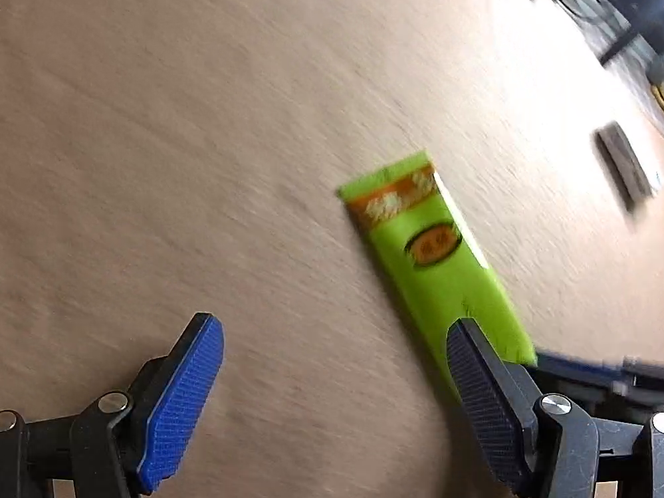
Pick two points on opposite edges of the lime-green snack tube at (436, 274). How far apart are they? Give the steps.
Actual size ≈ 3.8 cm
Edge pixels: (401, 295), (480, 250)
Size in the image = √((480 - 401)² + (295 - 250)²) = 91 px
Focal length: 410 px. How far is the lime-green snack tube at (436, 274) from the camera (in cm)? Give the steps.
Depth = focal length × actual size / size in the image = 410 × 3.8 / 91 = 17.1 cm
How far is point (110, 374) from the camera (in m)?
0.11
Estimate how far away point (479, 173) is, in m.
0.21
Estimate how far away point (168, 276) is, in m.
0.13
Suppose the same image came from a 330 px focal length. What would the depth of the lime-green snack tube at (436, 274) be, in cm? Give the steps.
Depth = focal length × actual size / size in the image = 330 × 3.8 / 91 = 13.8 cm
